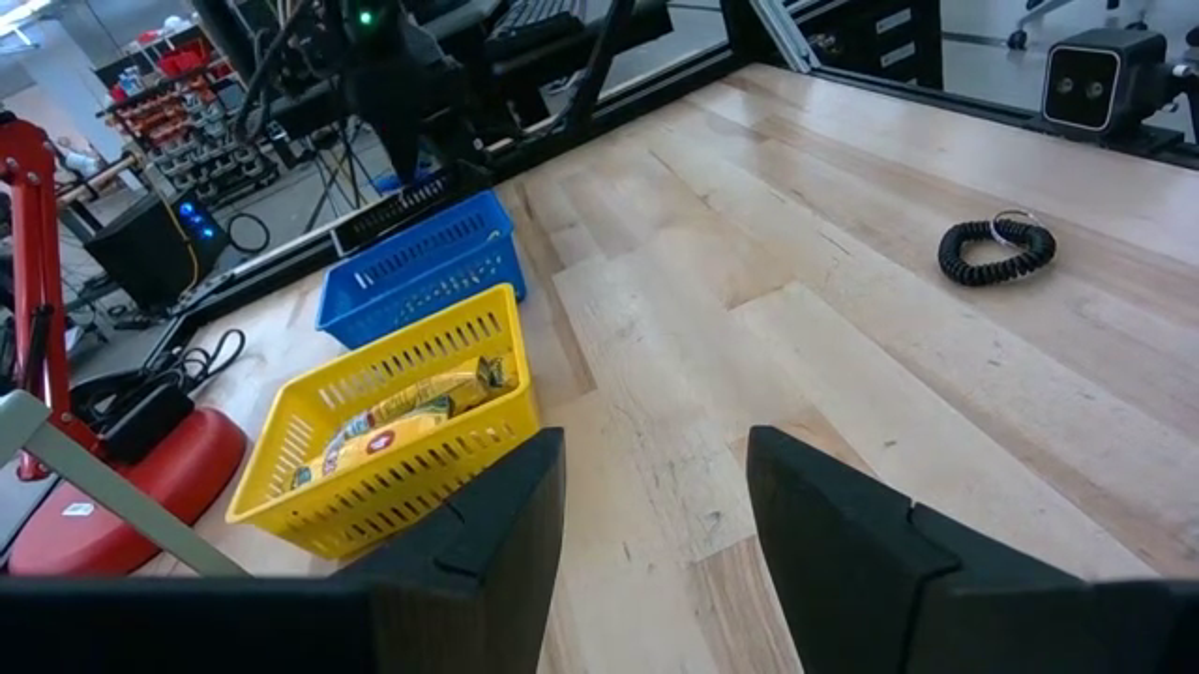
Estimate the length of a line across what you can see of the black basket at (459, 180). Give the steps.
Real size ≈ 16.5 cm
Edge pixels: (335, 243), (481, 170)
Apparent size = √((481 - 335)² + (243 - 170)²) = 163 px
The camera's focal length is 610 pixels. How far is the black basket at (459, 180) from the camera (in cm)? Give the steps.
Depth = focal length × real size / apparent size = 610 × 16.5 / 163 = 61.7 cm
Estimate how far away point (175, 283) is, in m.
4.188
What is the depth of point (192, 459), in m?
0.406
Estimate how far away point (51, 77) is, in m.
4.614
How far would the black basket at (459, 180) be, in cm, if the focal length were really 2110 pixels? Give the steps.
Depth = focal length × real size / apparent size = 2110 × 16.5 / 163 = 213.6 cm
